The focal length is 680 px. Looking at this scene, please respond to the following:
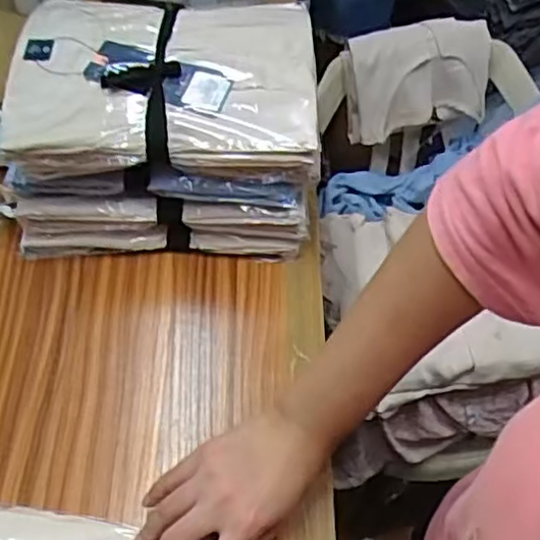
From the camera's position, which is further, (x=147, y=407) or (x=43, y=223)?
(x=43, y=223)

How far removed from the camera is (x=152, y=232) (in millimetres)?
620

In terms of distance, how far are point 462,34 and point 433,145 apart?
175mm

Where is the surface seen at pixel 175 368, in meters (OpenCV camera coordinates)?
(-0.079, 0.082, 0.563)

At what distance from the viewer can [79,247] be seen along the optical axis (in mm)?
625

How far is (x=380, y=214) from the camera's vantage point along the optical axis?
108.3 cm

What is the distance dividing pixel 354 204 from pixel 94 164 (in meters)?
0.587

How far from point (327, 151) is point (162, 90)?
511 mm

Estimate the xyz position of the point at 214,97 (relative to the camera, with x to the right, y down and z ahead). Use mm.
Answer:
(-45, -140, 564)

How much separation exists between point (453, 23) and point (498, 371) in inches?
20.16

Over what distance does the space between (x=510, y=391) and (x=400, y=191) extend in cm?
37.1

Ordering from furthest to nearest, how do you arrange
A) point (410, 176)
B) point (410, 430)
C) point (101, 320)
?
point (410, 176) → point (410, 430) → point (101, 320)

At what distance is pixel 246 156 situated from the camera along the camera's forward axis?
559 mm

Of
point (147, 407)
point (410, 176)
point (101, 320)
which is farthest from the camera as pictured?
point (410, 176)

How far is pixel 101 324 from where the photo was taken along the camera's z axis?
590mm

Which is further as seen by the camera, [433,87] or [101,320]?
[433,87]

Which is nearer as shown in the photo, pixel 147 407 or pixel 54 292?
pixel 147 407

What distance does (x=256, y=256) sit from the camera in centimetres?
63.2

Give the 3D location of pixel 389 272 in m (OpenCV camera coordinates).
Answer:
(0.074, 0.002, 0.423)

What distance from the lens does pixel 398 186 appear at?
1112 mm

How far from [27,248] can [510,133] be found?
17.18 inches

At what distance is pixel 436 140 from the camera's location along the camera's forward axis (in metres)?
1.108

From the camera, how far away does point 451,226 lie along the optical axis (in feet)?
1.269
